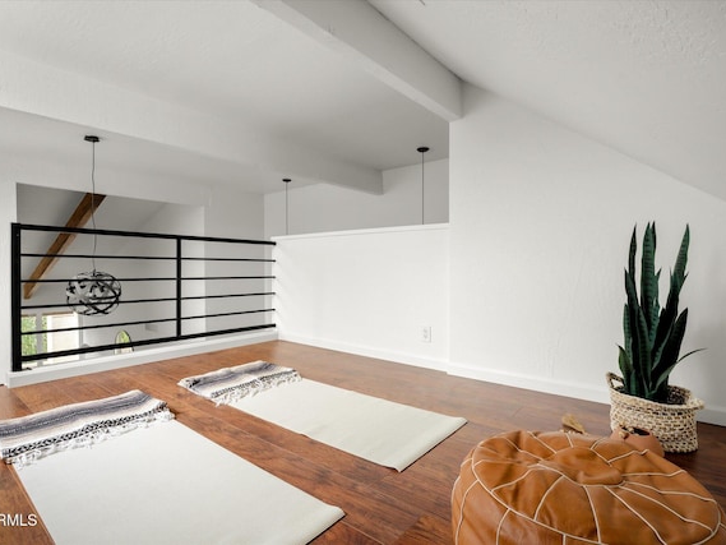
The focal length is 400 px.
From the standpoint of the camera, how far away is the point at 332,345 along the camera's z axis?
12.0 ft

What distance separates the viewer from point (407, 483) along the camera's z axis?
4.61 ft

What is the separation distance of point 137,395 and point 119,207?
4.49 meters

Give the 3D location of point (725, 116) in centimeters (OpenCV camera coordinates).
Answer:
(91, -39, 103)

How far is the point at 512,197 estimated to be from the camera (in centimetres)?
256

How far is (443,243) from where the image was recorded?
298cm

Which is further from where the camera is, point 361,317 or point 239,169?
point 239,169

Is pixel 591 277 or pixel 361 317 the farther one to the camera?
pixel 361 317

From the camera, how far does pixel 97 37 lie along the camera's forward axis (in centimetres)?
205

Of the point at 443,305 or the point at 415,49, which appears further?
the point at 443,305

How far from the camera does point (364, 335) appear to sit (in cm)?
346

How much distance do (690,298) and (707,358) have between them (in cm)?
29

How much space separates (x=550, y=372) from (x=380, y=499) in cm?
154

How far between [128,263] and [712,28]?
8276 mm

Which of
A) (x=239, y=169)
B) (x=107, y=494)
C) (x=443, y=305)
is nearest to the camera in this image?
(x=107, y=494)

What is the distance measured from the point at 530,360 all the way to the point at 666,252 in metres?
0.92

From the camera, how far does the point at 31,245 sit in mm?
5964

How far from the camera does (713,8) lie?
662 mm

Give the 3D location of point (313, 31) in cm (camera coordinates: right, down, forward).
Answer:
(-20, -98, 162)

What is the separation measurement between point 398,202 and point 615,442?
427 cm

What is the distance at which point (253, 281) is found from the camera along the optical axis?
20.9 feet

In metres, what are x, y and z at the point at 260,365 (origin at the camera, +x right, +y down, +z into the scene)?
(-0.75, 0.68, 2.91)

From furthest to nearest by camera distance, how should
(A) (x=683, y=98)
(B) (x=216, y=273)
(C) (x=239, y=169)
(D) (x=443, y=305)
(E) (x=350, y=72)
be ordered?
(B) (x=216, y=273), (C) (x=239, y=169), (D) (x=443, y=305), (E) (x=350, y=72), (A) (x=683, y=98)
